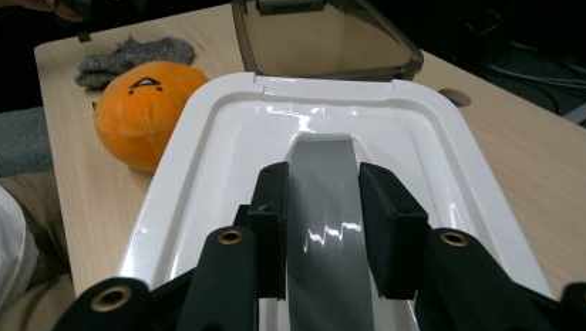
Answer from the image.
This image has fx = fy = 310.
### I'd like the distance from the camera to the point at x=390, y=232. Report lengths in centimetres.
7.3

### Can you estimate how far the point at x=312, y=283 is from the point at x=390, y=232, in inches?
1.0

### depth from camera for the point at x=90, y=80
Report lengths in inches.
17.7

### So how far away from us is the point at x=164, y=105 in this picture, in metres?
0.291

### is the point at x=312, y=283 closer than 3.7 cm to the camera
no

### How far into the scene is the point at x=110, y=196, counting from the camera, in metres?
0.332

